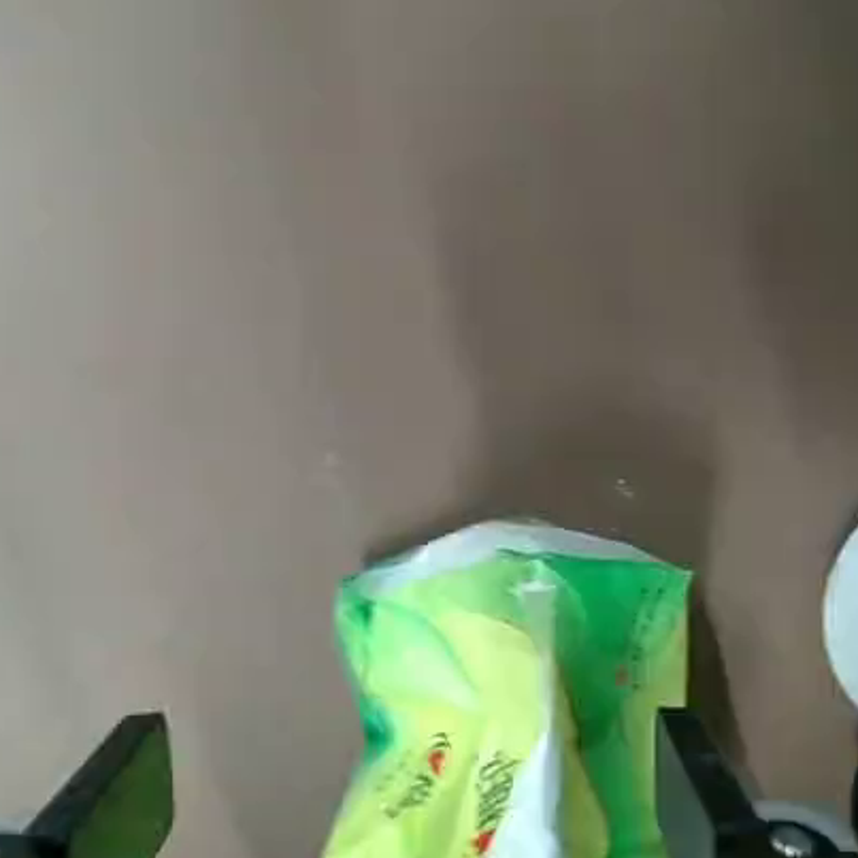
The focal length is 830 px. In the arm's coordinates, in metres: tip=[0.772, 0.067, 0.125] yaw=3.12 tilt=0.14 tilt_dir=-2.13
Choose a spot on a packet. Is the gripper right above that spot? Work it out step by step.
Packet: at (516, 724)
Going straight down, the gripper lands at: (417, 638)
Offset right in the picture ≈ 0.023 m
Offset up in the picture ≈ -0.016 m
Picture right, in the arm's axes = (cos(yaw), sin(yaw)) = (cos(3.12), sin(3.12)) = (-1.000, 0.022)
Picture up, in the arm's axes = (-sin(yaw), cos(yaw)) = (-0.022, -1.000)
Move = offset right · picture right + offset up · picture up = 0.023 · (-1.000, 0.022) + (-0.016) · (-0.022, -1.000) = (-0.023, 0.017) m
Goal = tip + move = (0.772, 0.067) + (-0.023, 0.017) = (0.749, 0.084) m
Length of the move = √((-0.023)² + 0.017²) = 0.029 m
Lined up (within 0.02 m)? 0.029 ≥ 0.02, so no
